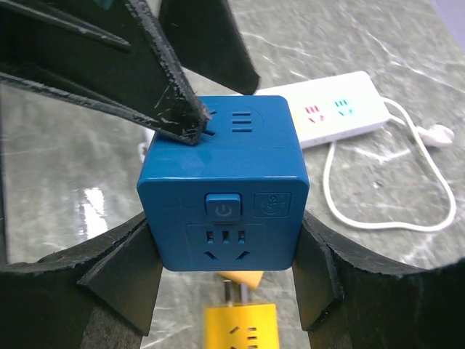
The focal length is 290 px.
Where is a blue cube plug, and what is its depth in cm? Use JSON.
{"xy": [223, 200], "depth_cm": 9.6}
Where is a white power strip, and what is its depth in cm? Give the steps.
Location: (333, 108)
Opposite edges: (318, 79), (329, 141)
Size in pixels = sqrt((329 - 318)^2 + (141 - 79)^2) = 63 px
Real size ≈ 8.3 cm
Depth = focal length * real size / size in pixels = 290 * 8.3 / 63 = 38.2 cm
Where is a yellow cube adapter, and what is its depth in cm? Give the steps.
Location: (243, 325)
Opposite edges: (205, 315), (276, 315)
Size in pixels = 276 - 205 = 71 px
Real size ≈ 5.8 cm
Depth = focal length * real size / size in pixels = 290 * 5.8 / 71 = 23.7 cm
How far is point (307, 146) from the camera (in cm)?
35.3
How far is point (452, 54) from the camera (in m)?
0.490
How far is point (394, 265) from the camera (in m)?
0.072
